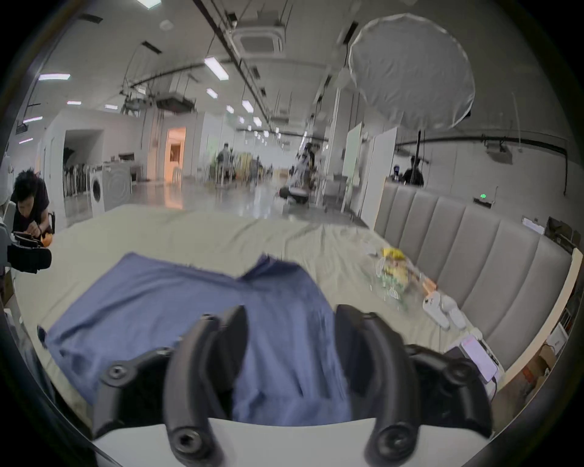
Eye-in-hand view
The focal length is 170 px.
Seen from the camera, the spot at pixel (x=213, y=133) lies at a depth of 593.7 cm.
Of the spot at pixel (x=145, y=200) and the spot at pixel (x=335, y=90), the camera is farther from the spot at pixel (x=335, y=90).
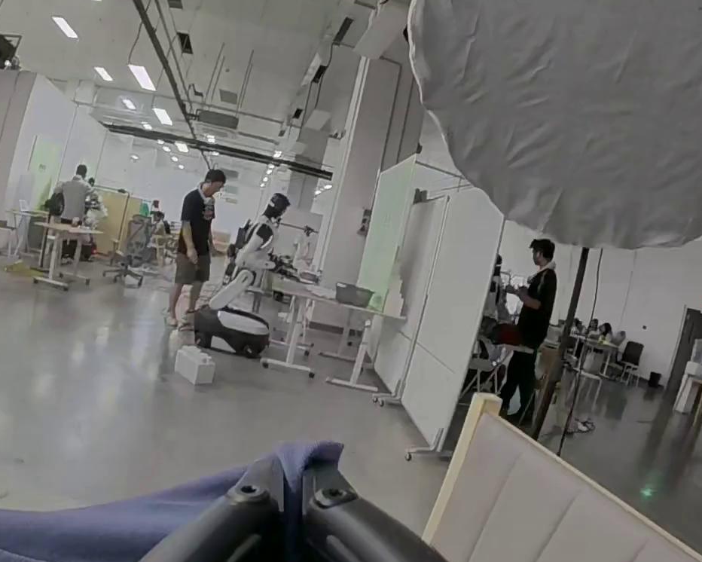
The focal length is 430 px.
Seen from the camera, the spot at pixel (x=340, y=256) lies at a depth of 565.1 cm.
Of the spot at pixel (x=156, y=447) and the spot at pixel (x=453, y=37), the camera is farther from the spot at pixel (x=156, y=447).
